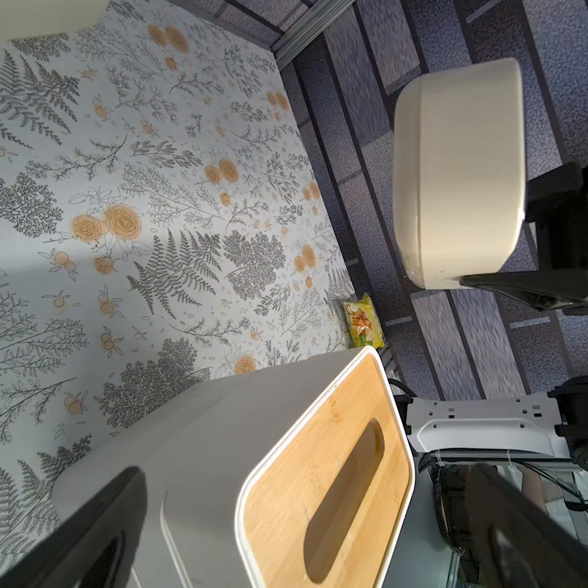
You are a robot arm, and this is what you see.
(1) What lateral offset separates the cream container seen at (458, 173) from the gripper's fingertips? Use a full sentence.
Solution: Compared with the fingertips, the cream container seen at (458, 173) sits off to the side by 9.0cm to the right.
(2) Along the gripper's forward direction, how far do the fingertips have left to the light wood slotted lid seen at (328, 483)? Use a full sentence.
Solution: Measured along the approach axis, the fingertips are short of the light wood slotted lid seen at (328, 483) by 6.4cm.
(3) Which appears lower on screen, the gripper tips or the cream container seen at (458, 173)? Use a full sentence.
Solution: The gripper tips are lower in the frame.
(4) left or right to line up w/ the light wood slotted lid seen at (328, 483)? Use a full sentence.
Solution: With the gripper as reference, the light wood slotted lid seen at (328, 483) sits to the right.
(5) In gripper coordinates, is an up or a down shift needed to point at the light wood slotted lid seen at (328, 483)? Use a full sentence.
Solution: In the gripper frame, pointing straight at the light wood slotted lid seen at (328, 483) requires the gripper to move down.
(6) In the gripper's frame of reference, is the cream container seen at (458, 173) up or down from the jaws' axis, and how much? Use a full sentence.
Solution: To line the gripper up with the cream container seen at (458, 173) in its own frame, it must move 5.9cm up.
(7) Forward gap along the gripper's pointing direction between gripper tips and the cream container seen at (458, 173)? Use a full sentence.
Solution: The cream container seen at (458, 173) lies ahead of the gripper tips, along the gripper axis, by 13.7cm.
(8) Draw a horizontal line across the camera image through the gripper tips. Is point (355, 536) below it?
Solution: Yes.
